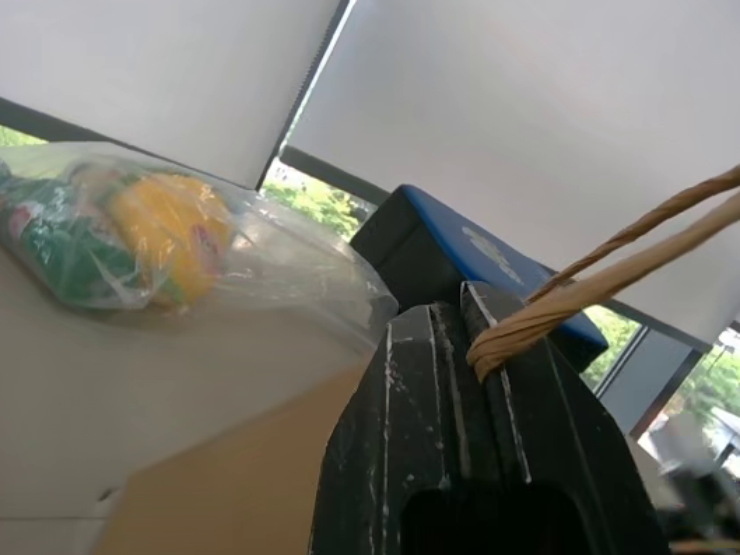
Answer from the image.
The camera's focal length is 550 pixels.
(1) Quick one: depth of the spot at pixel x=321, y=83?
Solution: approx. 77.6 cm
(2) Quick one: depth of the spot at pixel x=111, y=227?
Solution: approx. 35.3 cm
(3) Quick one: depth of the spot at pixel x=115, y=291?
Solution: approx. 33.9 cm
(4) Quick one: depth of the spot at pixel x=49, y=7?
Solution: approx. 60.5 cm
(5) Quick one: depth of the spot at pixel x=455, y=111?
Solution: approx. 83.7 cm
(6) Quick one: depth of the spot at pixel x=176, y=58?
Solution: approx. 67.9 cm
